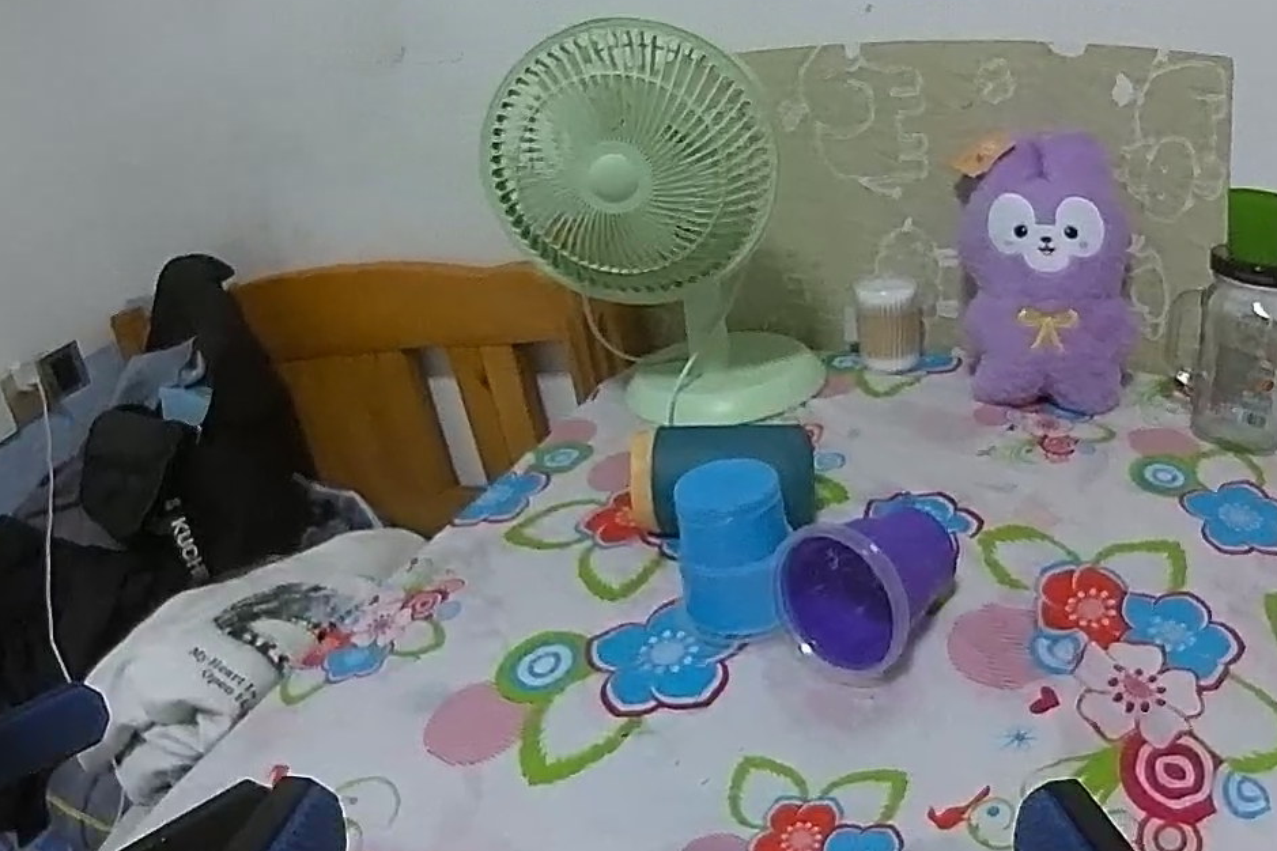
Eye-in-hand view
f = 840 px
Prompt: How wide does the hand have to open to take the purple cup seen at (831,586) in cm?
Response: Maybe 7.6 cm.

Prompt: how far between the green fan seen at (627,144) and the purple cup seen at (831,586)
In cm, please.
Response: The distance is about 32.4 cm.

